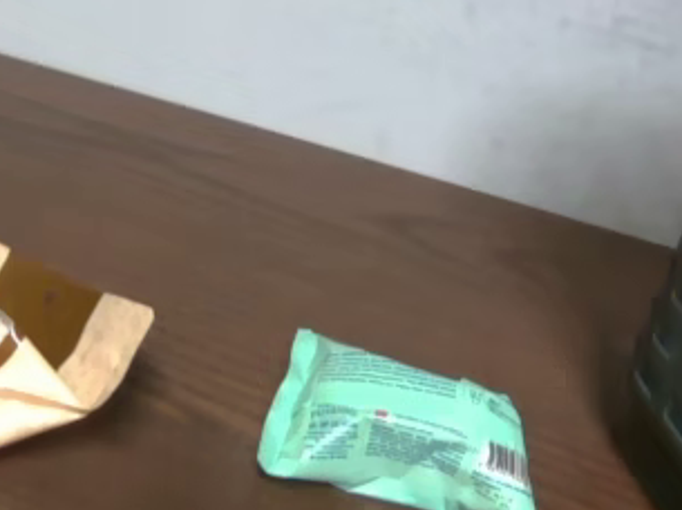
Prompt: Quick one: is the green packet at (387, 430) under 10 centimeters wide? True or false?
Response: True.

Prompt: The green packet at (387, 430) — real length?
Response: 10.9 centimeters.

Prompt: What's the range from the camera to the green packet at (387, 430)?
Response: 30.5 centimeters.

